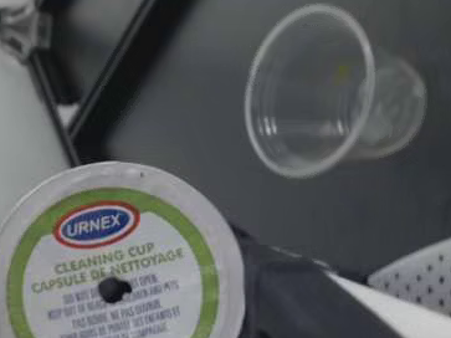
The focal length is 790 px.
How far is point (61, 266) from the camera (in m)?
0.116
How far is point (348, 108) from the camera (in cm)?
47.8
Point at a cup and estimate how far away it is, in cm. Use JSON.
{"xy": [331, 100], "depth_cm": 49.0}
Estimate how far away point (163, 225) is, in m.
0.117
